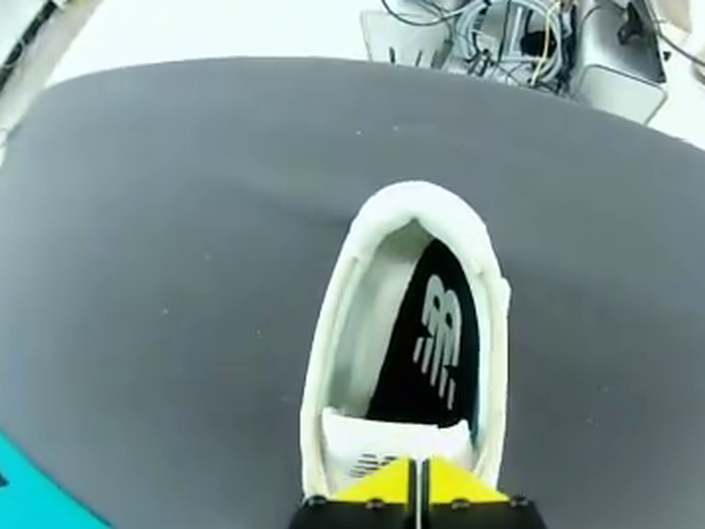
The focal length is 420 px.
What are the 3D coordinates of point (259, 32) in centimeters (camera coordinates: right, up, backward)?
(-38.0, 88.7, -139.0)

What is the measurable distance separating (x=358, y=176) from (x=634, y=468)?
0.264m

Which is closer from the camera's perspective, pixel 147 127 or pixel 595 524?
pixel 595 524

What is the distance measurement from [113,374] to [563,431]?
12.56 inches

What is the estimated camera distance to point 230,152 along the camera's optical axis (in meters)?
0.304

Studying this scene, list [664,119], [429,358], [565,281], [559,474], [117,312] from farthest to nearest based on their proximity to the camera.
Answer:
[664,119], [117,312], [565,281], [559,474], [429,358]

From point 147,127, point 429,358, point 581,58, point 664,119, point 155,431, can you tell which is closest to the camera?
point 429,358

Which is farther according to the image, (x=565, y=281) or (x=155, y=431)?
(x=155, y=431)

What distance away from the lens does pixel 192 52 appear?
1.448 meters

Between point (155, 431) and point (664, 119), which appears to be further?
point (664, 119)

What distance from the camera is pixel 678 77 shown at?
1025mm

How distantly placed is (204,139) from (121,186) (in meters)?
0.088

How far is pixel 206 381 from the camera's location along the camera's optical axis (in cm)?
25.9

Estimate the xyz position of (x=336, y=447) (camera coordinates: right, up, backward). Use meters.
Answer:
(-0.007, -0.062, -0.132)

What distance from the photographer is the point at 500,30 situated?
0.962 meters

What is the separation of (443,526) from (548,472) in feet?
0.576

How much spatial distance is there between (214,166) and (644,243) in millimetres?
313

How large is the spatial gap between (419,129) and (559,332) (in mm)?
165

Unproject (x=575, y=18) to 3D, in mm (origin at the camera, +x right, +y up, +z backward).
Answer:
(543, 668, -835)

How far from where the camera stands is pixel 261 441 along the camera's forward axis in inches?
9.49

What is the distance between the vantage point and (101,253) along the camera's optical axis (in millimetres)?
307

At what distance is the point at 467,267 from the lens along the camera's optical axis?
13.4cm

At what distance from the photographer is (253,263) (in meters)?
0.274
